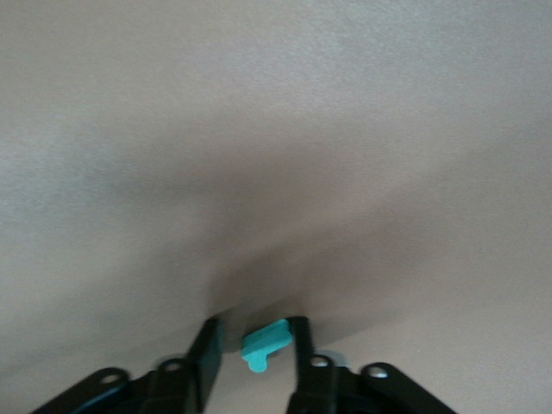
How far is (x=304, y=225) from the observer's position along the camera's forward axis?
14.2cm

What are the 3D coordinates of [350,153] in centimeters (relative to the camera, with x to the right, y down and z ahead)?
(2.9, -2.3, 13.3)

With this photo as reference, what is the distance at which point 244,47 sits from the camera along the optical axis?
0.396 ft

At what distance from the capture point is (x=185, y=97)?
0.126m

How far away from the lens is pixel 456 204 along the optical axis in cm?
14.1

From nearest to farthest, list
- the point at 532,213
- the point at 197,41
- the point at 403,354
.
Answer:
the point at 197,41, the point at 532,213, the point at 403,354

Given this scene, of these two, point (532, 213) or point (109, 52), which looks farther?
point (532, 213)

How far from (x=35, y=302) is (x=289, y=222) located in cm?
12.1

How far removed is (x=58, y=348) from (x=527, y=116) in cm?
23.0

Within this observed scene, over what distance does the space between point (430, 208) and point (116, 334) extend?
153 millimetres

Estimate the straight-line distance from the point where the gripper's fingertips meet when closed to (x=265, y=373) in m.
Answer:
0.019

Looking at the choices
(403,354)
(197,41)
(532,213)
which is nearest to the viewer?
(197,41)

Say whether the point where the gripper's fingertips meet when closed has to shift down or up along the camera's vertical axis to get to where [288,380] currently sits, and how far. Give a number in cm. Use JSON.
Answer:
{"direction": "down", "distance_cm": 2.3}

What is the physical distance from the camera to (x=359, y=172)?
0.136 meters

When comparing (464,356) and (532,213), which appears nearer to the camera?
(532,213)

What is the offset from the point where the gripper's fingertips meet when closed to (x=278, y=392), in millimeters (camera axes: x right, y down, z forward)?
(10, 30, 5)

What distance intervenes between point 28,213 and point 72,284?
1.39 inches

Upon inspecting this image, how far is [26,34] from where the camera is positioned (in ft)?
0.387

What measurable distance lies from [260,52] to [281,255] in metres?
0.082

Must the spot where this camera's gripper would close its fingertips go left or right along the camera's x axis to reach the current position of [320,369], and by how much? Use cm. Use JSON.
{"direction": "right", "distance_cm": 2.4}

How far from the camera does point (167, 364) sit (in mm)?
116

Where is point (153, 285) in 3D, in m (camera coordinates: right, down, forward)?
(-0.056, 0.034, 0.149)

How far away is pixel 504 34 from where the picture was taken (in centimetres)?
12.1

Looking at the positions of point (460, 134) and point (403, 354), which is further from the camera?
point (403, 354)

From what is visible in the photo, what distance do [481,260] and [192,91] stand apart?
0.468 ft

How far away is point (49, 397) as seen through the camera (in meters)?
0.167

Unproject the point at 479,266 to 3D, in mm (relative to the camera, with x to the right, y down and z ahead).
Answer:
(90, 25, 150)
